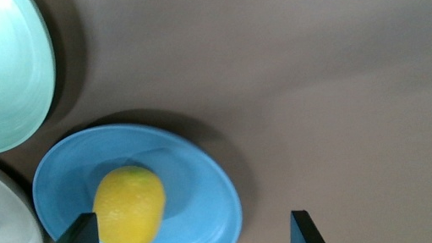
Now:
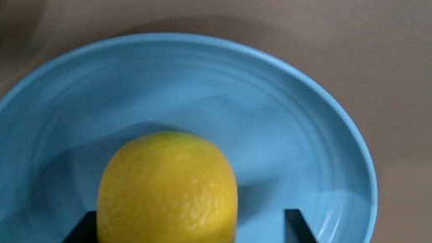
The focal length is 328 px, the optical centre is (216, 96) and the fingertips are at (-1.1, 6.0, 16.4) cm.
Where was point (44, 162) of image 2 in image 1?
[71, 170]
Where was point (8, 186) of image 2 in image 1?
[51, 180]
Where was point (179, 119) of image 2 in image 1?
[143, 158]
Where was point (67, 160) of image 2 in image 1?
[83, 170]
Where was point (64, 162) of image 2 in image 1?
[82, 172]
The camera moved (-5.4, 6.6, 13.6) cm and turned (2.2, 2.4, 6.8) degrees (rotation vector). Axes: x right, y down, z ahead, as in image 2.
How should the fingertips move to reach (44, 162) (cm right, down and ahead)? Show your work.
Same point in image 1: (71, 170)
Lens distortion: small
Corrected for the turn = (71, 170) rotated by (-2.2, -2.4, -6.8) degrees = (64, 203)
Shift in y = 203 − 162 = 41 px
Pixels from centre = 203 − 96 = 107 px
Depth = (focal length × move down − pixels from centre × move ahead) / shift = (328 × 6.6 − 107 × 13.6) / 41 = (2164.8 − 1455.2) / 41 = 709.6 / 41 = 17.3 cm
Right of the camera = (x − centre x) × depth / focal length = (44 − 216) × 17.3 / 328 = -9.1 cm
Down from the camera = (y − centre y) × depth / focal length = (162 − 96) × 17.3 / 328 = 3.5 cm
Offset = (right, down, depth) − fingertips = (-9.1, 3.5, 17.3) − (-1.1, 6.0, 16.4) = (-8.0, -2.5, 0.9) cm
Between the fingers? no
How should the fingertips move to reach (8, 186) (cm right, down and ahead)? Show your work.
Same point in image 1: (51, 180)
Lens distortion: small
Corrected for the turn = (51, 180) rotated by (-2.2, -2.4, -6.8) degrees = (44, 216)
Shift in x = 44 − 8 = 36 px
Pixels from centre = 44 − 216 = -172 px
Depth = (focal length × move right − pixels from centre × move ahead) / shift = (328 × (-5.4) − (-172) × 13.6) / 36 = (-1771.2 − (-2339.2)) / 36 = 568 / 36 = 15.8 cm
Right of the camera ≈ -10.2 cm
Down from the camera ≈ 4.4 cm
Offset = (right, down, depth) − fingertips = (-10.2, 4.4, 15.8) − (-1.1, 6.0, 16.4) = (-9.1, -1.6, -0.6) cm
Between the fingers? no
